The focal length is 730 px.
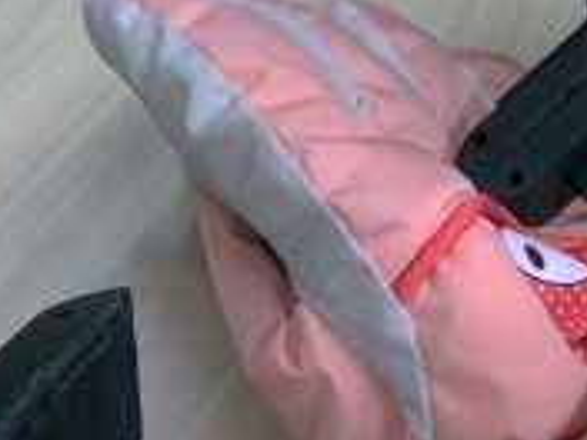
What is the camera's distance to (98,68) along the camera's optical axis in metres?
0.23

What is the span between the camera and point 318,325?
0.11m

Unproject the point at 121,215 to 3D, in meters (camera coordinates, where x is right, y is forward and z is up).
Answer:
(-0.047, 0.205, 0.001)

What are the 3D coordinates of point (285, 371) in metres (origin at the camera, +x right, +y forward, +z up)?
(-0.001, 0.110, -0.023)

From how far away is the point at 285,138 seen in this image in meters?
0.11

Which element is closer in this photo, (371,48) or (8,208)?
(371,48)

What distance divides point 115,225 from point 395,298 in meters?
0.12

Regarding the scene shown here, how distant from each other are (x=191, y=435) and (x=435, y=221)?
96mm

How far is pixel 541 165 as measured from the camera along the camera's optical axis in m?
0.14

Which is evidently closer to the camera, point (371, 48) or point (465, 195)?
point (465, 195)

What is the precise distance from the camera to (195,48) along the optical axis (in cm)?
12.1

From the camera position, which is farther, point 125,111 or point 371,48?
point 125,111

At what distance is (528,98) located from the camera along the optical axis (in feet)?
0.47

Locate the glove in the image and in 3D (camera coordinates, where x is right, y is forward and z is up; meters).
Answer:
(388, 301), at (0.013, 0.099, -0.011)

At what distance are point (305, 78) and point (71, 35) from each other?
0.14m

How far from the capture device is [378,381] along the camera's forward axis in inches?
4.06

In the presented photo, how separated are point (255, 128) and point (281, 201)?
0.01 metres

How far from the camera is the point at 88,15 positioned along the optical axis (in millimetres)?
146
